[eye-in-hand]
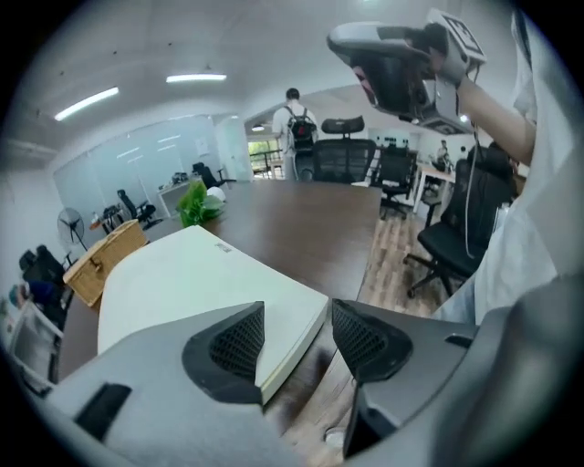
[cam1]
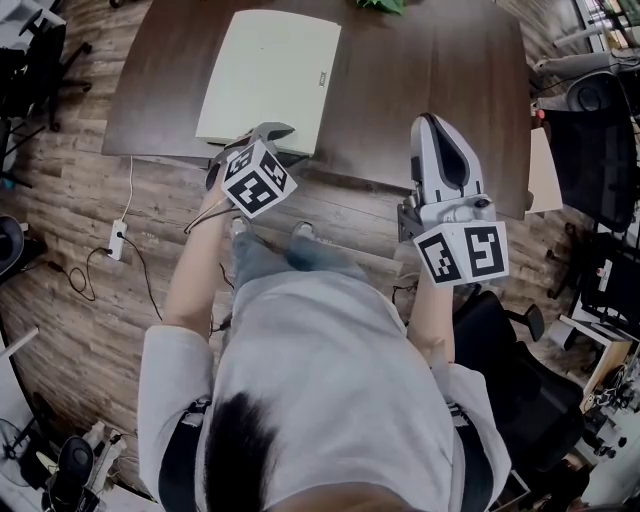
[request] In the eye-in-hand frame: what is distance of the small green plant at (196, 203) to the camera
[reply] 39.5 centimeters
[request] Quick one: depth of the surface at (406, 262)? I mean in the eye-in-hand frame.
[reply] 109.9 centimeters
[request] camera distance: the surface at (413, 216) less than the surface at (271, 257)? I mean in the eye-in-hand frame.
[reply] nope
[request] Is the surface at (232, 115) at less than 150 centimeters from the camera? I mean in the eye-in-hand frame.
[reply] nope
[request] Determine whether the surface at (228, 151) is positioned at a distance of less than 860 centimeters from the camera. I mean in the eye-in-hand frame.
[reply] yep
